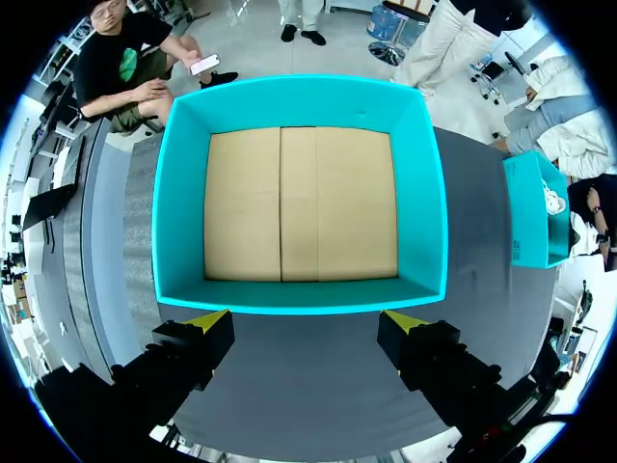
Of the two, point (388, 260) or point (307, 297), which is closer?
point (307, 297)

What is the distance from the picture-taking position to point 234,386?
0.35m

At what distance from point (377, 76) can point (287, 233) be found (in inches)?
54.30

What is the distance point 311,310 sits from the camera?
0.685 feet

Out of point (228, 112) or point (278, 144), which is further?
point (278, 144)

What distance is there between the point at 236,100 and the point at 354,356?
1.638 feet

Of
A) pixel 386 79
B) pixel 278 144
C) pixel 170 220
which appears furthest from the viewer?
pixel 386 79

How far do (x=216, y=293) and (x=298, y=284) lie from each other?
0.13 m

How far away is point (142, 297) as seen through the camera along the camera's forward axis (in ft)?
1.14

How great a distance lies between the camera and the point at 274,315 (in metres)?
0.35

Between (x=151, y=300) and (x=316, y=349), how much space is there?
377mm

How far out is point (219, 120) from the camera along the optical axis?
0.29 meters

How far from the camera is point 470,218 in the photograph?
349 mm

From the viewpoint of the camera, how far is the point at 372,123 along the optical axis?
1.052ft

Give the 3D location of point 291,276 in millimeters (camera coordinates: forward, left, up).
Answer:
(342, 26, -67)

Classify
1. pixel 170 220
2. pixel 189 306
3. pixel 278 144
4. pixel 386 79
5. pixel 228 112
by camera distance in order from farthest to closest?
1. pixel 386 79
2. pixel 278 144
3. pixel 228 112
4. pixel 170 220
5. pixel 189 306

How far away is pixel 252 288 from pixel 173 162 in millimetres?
222

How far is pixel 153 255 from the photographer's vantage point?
0.673ft

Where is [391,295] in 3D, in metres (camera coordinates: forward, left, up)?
(0.234, -0.107, -0.074)

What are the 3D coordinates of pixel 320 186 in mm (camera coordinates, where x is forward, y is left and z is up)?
(345, -24, 86)

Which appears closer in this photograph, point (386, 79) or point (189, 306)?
point (189, 306)

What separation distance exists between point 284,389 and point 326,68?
1.60 metres

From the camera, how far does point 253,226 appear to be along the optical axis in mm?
341
